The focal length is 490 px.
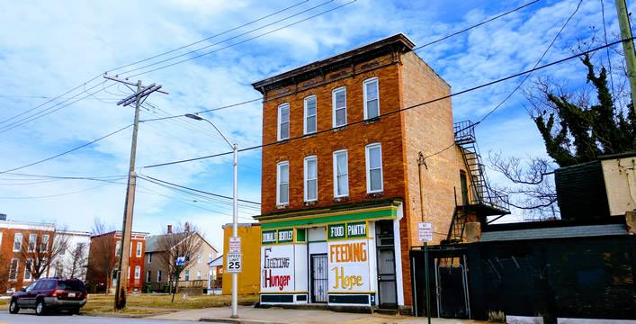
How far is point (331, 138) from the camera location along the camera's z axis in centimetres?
2200

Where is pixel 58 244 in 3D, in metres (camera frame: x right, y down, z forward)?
(-31.10, 9.85, 58.59)

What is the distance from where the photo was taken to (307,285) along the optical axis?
21.2 meters

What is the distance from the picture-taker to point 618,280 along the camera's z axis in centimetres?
1330

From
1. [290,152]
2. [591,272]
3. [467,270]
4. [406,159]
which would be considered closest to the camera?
[591,272]

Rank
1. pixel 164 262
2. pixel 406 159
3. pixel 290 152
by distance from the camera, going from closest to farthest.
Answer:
pixel 406 159
pixel 290 152
pixel 164 262

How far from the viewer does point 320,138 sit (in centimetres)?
2234

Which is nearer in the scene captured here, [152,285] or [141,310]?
[141,310]

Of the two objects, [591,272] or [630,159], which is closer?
[591,272]

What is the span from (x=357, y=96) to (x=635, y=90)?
12237mm

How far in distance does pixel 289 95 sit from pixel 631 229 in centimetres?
1523

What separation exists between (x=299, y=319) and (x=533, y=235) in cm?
827

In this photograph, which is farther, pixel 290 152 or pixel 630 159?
pixel 290 152

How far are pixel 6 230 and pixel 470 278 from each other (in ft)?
195

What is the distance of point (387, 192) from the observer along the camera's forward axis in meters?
19.7

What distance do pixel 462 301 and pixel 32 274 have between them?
53542 millimetres

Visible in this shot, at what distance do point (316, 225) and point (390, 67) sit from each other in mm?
7422

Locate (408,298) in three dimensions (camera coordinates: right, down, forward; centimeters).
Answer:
(335, 503, 1808)

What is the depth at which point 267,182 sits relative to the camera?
2384 centimetres

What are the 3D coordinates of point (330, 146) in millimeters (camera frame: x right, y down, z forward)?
(564, -705, 21922)

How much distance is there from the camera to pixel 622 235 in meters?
13.4

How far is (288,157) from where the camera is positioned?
23.3 m

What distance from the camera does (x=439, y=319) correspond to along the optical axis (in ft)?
53.5
